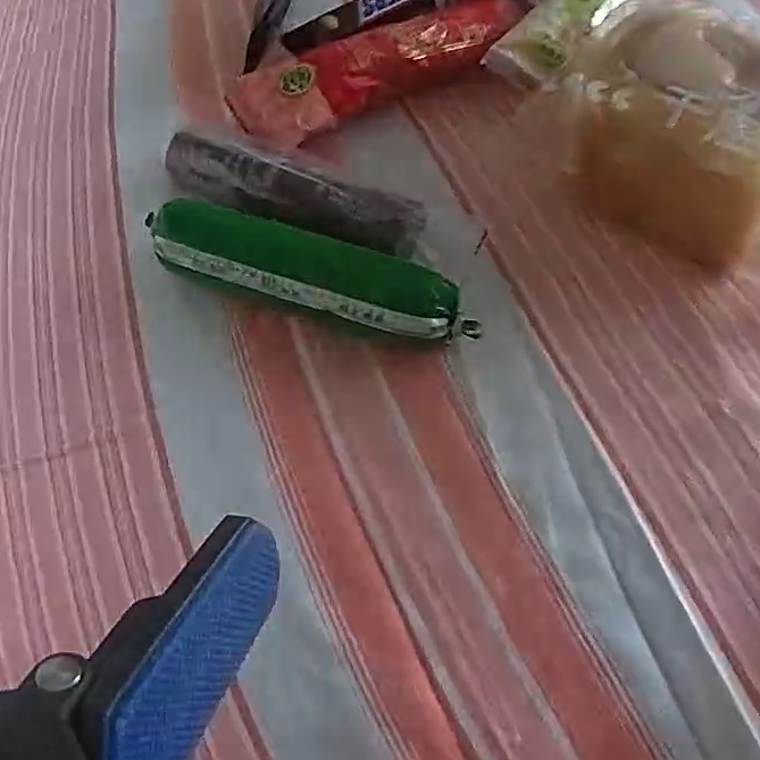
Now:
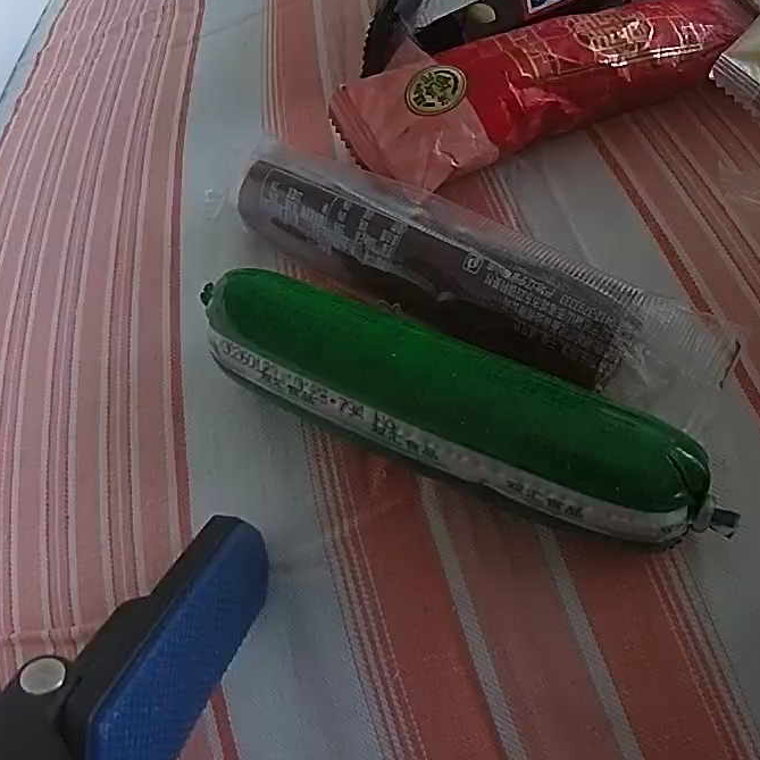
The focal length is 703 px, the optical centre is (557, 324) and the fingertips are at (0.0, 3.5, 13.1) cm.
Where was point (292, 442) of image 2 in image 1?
[211, 305]
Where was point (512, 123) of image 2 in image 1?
[347, 100]
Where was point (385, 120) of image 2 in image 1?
[263, 102]
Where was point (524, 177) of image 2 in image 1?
[356, 135]
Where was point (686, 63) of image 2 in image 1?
[468, 53]
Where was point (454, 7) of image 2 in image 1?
[310, 17]
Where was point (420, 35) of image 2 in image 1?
[286, 39]
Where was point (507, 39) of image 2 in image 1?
[344, 43]
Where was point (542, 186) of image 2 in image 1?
[367, 141]
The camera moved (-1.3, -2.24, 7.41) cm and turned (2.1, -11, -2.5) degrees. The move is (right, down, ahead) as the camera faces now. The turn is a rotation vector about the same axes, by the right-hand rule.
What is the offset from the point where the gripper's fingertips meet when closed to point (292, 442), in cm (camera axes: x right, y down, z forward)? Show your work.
Match in image 1: (211, 305)
Lens distortion: too large to triangulate
Depth ≈ 11.9 cm
Right of the camera ≈ -4.8 cm
Down from the camera ≈ 2.1 cm
From the fingertips = (right, down, depth) - fingertips = (-4.8, 2.1, 11.9) - (0.0, 3.5, 13.1) = (-4.8, -1.4, -1.2) cm
If I closed now, would that point be between the fingertips? maybe
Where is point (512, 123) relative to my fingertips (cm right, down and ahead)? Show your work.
Match in image 1: (347, 100)
Lens distortion: too large to triangulate
Depth ≈ 14.5 cm
Right of the camera ≈ -1.0 cm
Down from the camera ≈ -4.3 cm
From the fingertips = (right, down, depth) - fingertips = (-1.0, -4.3, 14.5) - (0.0, 3.5, 13.1) = (-1.0, -7.8, 1.4) cm
If I closed now, would that point be between the fingertips? no
